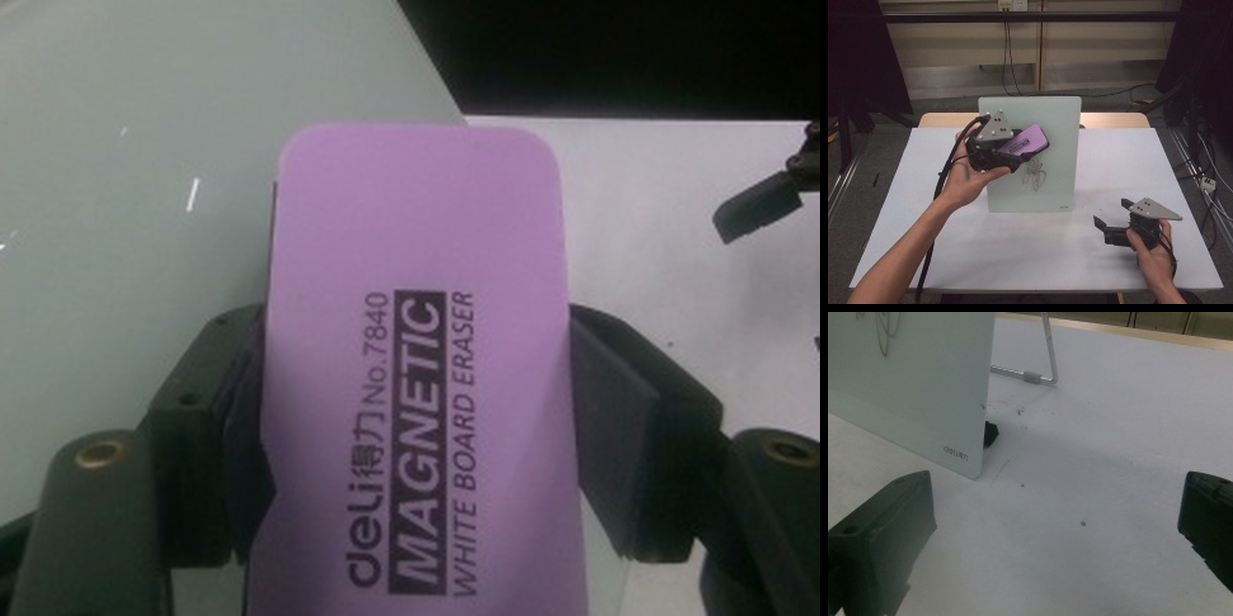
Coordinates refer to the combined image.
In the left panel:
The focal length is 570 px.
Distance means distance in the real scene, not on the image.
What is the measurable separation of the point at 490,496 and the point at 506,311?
0.03 metres

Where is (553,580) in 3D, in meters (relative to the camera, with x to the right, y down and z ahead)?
(0.019, 0.037, 0.079)

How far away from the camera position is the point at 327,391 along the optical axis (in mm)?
80

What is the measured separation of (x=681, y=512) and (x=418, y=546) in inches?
1.29

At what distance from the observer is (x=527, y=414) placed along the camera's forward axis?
3.23 inches

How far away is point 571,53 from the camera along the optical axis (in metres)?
0.69

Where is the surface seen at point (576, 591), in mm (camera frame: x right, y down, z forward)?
(23, 39, 80)

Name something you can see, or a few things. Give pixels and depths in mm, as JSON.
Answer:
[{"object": "purple whiteboard eraser", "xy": [416, 323], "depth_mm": 83}]

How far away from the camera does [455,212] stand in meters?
0.09

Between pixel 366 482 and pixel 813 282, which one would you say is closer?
pixel 366 482

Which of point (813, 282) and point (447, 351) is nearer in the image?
point (447, 351)

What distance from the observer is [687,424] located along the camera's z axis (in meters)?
0.07

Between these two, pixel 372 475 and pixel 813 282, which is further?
pixel 813 282

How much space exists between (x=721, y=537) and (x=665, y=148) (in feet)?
1.52

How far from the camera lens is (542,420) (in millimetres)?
82

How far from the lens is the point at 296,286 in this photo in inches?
3.28

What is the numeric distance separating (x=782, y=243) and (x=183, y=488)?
42.1 centimetres

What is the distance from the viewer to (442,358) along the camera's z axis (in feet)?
0.27
